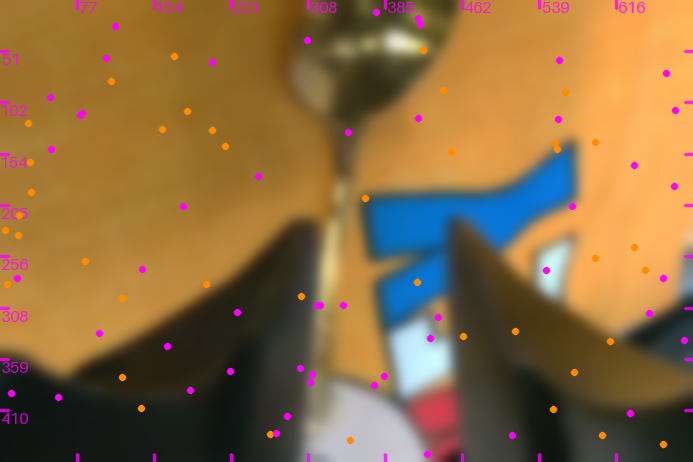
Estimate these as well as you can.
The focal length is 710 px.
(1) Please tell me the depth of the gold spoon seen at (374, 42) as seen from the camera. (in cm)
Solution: 13.8
